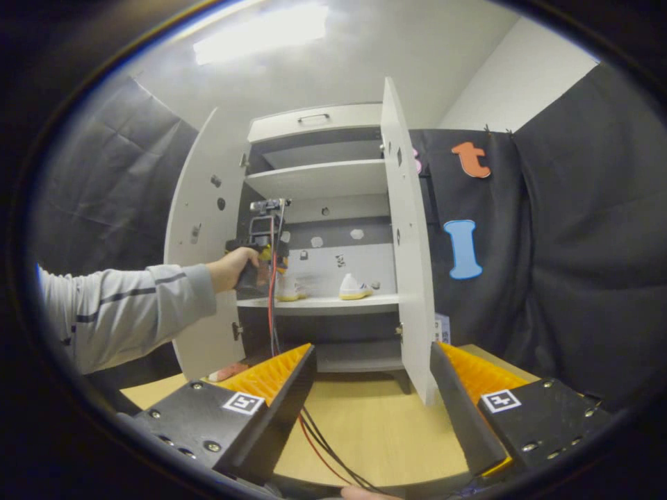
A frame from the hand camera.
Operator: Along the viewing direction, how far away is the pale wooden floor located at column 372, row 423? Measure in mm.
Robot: 365
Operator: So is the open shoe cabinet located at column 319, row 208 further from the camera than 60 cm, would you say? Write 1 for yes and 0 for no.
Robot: 1
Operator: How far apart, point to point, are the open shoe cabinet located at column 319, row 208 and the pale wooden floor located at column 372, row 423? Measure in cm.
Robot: 80.5
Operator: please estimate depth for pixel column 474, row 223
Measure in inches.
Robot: 35.2
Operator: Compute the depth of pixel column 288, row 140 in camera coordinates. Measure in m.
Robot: 0.679
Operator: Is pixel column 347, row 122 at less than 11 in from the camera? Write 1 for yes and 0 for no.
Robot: 0
